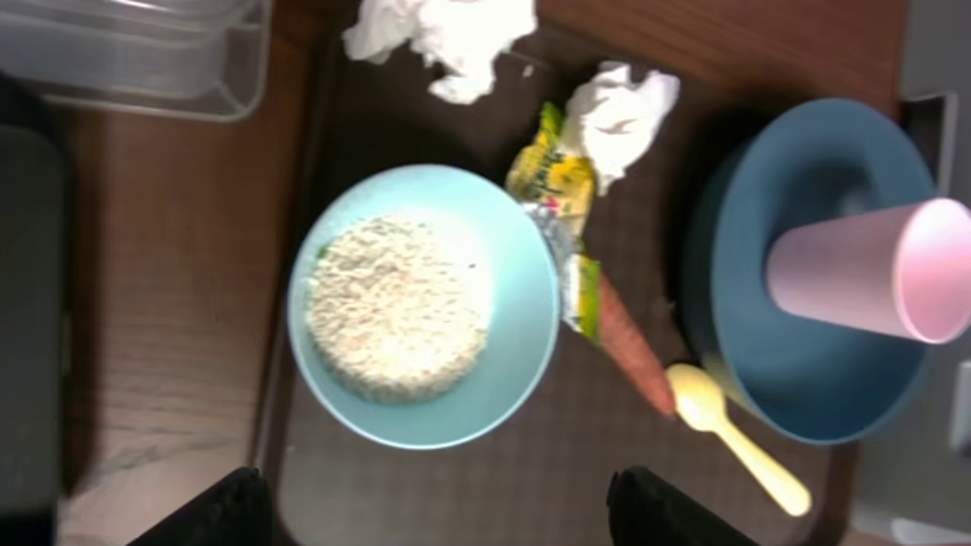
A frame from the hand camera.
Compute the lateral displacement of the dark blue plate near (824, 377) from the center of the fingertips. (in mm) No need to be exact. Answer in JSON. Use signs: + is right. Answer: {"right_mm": 258}
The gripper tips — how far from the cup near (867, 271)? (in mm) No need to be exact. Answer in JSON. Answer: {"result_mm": 301}
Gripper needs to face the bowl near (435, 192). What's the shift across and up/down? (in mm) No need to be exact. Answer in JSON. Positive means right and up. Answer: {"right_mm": 0, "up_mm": 10}
